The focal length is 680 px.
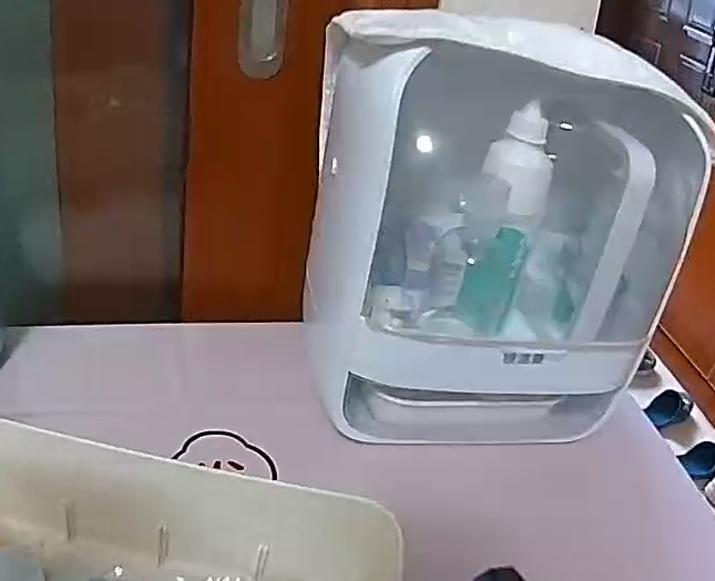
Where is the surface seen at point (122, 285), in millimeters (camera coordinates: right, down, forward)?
(-215, -7, 600)

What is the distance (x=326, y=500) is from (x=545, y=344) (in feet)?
0.663

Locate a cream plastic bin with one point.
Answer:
[150,478]

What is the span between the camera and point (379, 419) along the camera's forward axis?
48.5cm

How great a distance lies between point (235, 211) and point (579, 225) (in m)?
0.284

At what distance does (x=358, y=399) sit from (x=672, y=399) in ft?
5.780

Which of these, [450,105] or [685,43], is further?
[685,43]

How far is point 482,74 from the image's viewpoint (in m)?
0.399

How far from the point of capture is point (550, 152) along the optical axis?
44.5 cm

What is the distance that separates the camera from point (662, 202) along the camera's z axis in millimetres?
428

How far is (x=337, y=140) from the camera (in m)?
0.447

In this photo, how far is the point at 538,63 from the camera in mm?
391

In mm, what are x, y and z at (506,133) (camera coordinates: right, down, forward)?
(102, -104, 439)

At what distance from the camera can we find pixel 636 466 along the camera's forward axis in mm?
542

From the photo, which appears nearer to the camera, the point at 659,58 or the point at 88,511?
the point at 88,511

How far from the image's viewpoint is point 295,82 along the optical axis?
20.62 inches

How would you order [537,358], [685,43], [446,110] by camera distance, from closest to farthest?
[446,110] → [537,358] → [685,43]

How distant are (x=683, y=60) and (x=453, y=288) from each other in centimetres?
269.6
